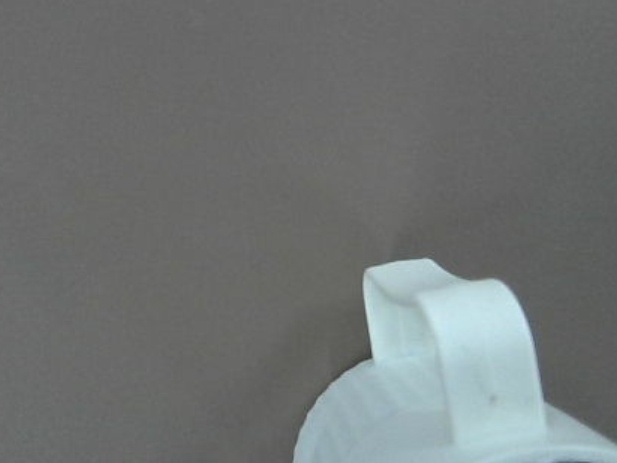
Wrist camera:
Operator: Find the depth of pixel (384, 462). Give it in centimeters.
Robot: 14.7
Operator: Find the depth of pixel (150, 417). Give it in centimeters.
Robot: 21.2
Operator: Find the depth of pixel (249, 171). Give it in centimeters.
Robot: 21.2
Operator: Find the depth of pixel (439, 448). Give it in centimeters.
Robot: 13.7
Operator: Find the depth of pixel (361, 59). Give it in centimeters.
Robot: 21.5
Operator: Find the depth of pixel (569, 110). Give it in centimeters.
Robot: 22.3
